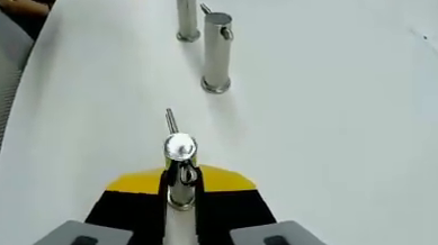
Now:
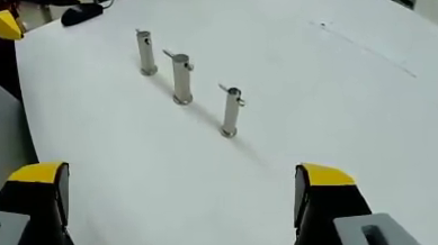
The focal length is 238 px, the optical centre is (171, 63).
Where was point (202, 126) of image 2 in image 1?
[224, 133]
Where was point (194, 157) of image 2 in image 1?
hidden
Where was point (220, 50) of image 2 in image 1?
[293, 31]
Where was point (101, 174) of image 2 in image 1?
[58, 153]
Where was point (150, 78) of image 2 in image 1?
[184, 44]
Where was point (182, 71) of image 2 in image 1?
[218, 38]
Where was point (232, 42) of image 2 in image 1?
[312, 26]
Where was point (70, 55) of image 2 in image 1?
[110, 3]
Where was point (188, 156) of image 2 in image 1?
hidden
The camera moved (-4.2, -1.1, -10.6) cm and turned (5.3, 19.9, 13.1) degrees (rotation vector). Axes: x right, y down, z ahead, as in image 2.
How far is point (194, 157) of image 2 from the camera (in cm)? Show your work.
Same point in image 1: hidden, so can't triangulate
Estimated depth ≈ 23.5 cm
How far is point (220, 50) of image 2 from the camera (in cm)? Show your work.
Same point in image 1: (293, 31)
Lens distortion: too large to triangulate
Estimated depth ≈ 40.0 cm
